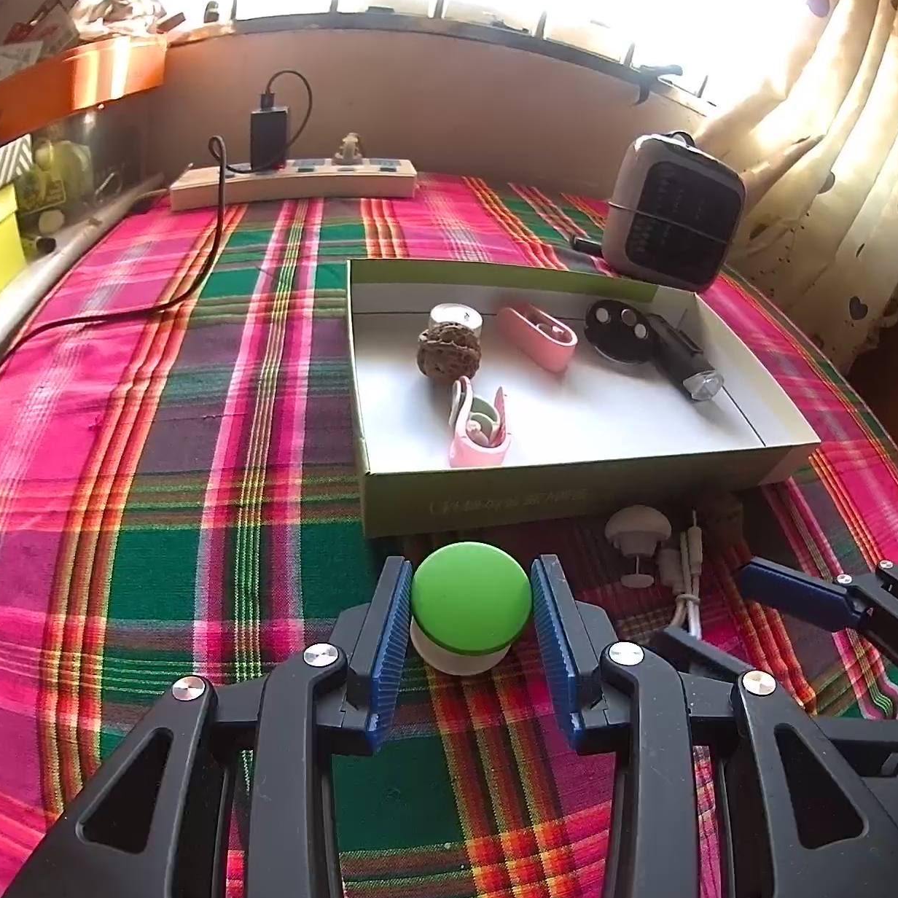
For my lab report, what is the width of the walnut (millimetres)?
Answer: about 28 millimeters
Which object, the pink clip @ [549, 341] or the walnut, has more distance to the camera?
Answer: the pink clip
